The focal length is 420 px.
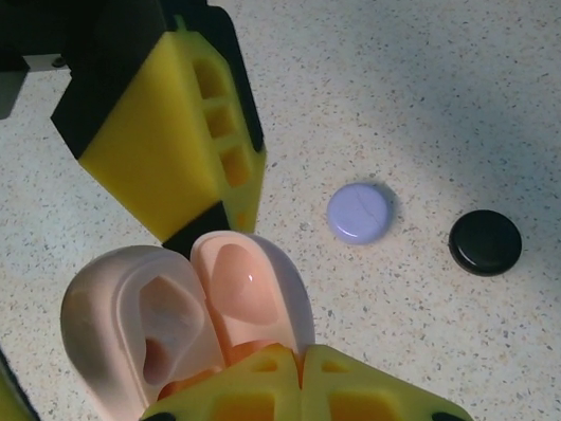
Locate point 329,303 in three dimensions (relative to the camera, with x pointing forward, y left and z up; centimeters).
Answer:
(31.4, -3.8, -7.0)

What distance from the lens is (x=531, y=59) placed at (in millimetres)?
350

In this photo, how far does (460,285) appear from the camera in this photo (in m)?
0.299

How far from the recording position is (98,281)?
0.086 meters

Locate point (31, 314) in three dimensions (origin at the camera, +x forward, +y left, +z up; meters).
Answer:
(0.363, 0.216, -0.090)

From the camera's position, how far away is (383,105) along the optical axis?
364mm

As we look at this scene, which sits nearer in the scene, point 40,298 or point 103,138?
point 103,138

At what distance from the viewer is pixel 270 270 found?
0.088 m

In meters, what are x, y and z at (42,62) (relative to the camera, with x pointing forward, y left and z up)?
(0.117, 0.066, 0.041)

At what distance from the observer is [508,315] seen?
0.285 m

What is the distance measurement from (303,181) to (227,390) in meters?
0.291

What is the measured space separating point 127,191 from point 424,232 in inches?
9.94

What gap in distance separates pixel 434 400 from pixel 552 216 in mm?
298

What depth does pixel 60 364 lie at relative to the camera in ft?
1.122

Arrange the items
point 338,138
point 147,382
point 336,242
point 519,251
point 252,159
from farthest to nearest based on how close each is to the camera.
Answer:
point 338,138
point 336,242
point 519,251
point 252,159
point 147,382

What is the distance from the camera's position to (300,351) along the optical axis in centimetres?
8.5

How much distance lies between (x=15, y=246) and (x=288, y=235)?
259 millimetres

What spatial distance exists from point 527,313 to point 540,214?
7.7 centimetres

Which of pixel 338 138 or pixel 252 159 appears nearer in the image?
pixel 252 159

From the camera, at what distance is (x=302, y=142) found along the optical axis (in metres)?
0.368

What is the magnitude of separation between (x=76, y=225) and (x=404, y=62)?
0.336 m

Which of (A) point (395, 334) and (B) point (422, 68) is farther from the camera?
(B) point (422, 68)

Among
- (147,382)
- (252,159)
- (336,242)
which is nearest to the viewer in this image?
(147,382)
